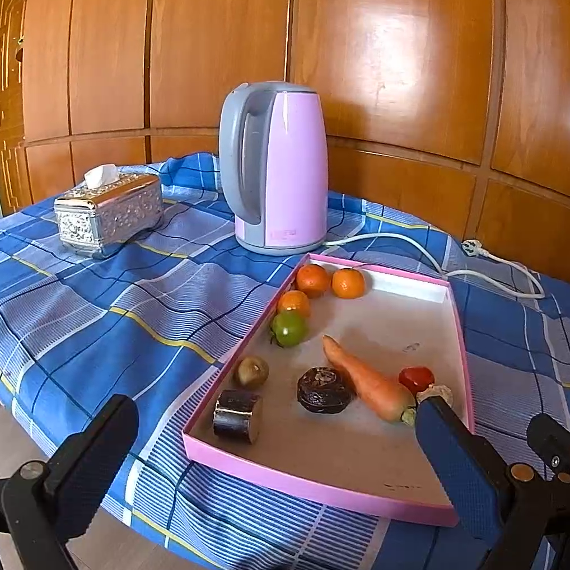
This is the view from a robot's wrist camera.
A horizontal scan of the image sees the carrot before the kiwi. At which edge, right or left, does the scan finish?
left
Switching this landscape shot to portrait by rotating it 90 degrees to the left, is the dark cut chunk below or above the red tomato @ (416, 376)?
below
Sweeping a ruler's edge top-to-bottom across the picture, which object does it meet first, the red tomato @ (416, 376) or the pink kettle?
the pink kettle
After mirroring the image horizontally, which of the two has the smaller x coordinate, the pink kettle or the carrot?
the carrot
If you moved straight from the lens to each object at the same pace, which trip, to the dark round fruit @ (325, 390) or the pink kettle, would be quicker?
the dark round fruit
